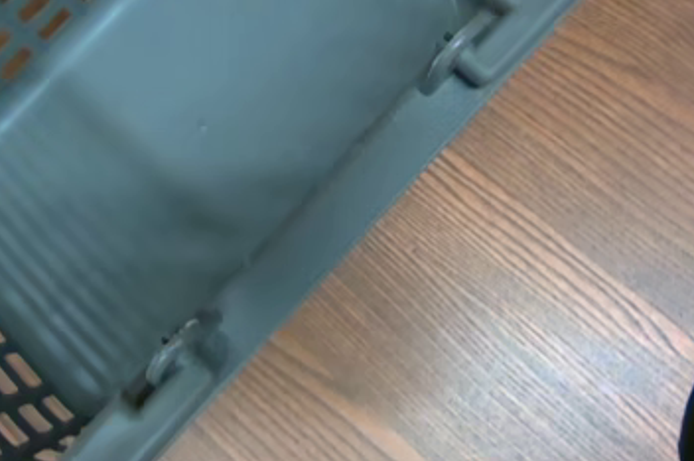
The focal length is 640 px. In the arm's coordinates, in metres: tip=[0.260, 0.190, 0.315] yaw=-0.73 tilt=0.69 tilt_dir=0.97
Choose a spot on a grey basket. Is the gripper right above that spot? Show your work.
Grey basket: pixel (85, 62)
Going straight down, the gripper lands at: (356, 352)
Error right in the image ≈ -0.188 m
Error up in the image ≈ 0.195 m
Image right, in the arm's axes = (cos(yaw), sin(yaw)) = (cos(-0.73), sin(-0.73)) = (0.745, -0.667)
Image up, in the arm's axes = (-sin(yaw), cos(yaw)) = (0.667, 0.745)
Move = error right * image right + error up * image up = -0.188 * (0.745, -0.667) + 0.195 * (0.667, 0.745) = (-0.010, 0.271) m
New position = tip + move = (0.260, 0.190) + (-0.010, 0.271) = (0.250, 0.461) m
Distance to move = sqrt((-0.010)^2 + 0.271^2) = 0.271 m
Lined up (within 0.02 m)? 0.271 >= 0.02, so no
